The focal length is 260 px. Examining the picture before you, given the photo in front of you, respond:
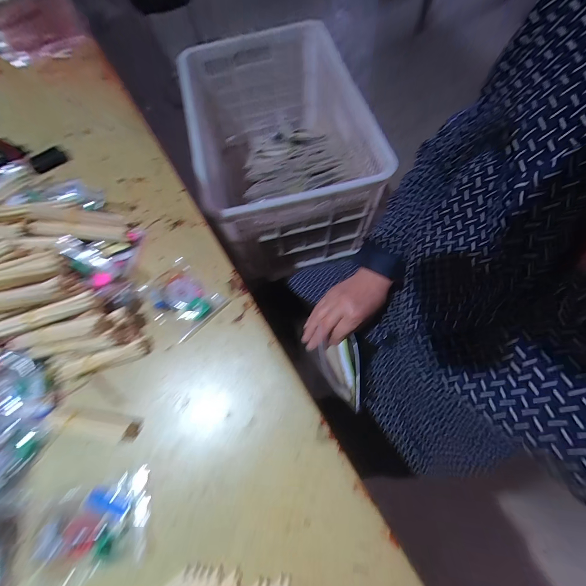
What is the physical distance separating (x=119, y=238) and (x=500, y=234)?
1.475ft

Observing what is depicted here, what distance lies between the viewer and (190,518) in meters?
0.28

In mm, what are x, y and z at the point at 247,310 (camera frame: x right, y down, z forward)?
(-61, 24, 349)

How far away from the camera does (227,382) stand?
1.053 ft

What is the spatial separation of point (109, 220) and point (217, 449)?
34.7 centimetres

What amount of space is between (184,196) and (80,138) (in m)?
0.27

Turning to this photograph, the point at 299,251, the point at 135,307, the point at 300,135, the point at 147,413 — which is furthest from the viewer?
the point at 300,135

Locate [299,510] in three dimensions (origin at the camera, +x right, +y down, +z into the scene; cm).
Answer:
(0.6, 23.0, 27.4)

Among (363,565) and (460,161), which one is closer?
(363,565)

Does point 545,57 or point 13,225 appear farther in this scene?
point 13,225

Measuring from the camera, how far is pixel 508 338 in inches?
7.89

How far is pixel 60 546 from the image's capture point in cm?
26.4

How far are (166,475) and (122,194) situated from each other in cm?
42.1

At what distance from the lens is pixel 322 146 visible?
81.5cm

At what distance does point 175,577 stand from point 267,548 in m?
0.10

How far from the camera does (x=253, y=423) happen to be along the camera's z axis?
30.7 cm

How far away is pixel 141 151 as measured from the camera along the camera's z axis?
0.47 meters

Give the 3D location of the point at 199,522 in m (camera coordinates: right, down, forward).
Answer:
(-0.099, 0.242, 0.273)

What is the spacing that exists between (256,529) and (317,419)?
124 millimetres

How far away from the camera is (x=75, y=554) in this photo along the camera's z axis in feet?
0.86

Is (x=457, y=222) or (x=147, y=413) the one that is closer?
(x=457, y=222)

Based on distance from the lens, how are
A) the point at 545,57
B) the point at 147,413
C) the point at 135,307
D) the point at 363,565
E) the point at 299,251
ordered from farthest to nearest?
the point at 299,251 > the point at 135,307 > the point at 147,413 > the point at 363,565 > the point at 545,57

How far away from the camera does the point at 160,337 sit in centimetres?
34.2
